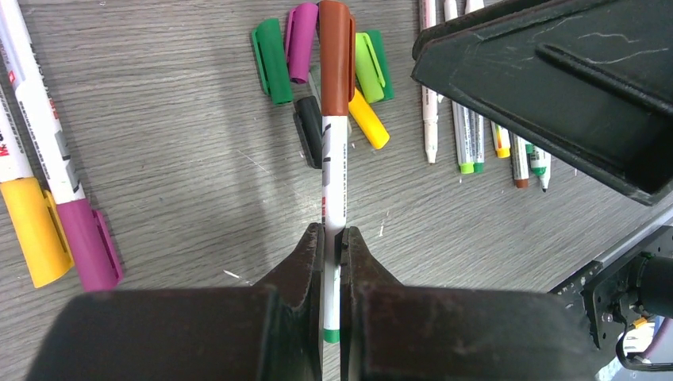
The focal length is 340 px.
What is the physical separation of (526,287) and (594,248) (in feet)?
0.377

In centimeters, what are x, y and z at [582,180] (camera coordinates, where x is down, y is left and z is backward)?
(-1.2, -24.3, -33.4)

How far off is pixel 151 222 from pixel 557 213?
32.9cm

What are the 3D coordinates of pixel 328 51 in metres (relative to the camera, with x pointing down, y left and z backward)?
(-0.052, 0.003, -0.127)

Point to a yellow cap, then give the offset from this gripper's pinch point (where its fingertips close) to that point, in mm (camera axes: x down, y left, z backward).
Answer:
[33,230], offset (-3, 113, 20)

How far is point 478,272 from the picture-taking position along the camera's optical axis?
0.265m

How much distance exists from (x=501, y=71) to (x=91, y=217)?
163mm

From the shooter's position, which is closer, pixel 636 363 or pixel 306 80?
pixel 306 80

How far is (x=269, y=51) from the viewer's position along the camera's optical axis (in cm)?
17.3

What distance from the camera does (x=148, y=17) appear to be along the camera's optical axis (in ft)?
0.507

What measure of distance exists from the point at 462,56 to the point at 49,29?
0.161 metres

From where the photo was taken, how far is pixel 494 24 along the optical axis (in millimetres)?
101

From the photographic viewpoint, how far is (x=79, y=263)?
0.137 meters

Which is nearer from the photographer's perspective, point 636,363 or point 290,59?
point 290,59

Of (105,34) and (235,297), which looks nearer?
(235,297)

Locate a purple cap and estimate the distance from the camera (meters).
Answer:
(87,242), 0.138 meters

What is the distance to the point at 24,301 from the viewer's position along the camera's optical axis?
5.37 inches

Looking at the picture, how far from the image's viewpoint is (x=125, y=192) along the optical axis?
0.499 feet

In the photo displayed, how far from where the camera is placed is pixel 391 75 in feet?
0.723
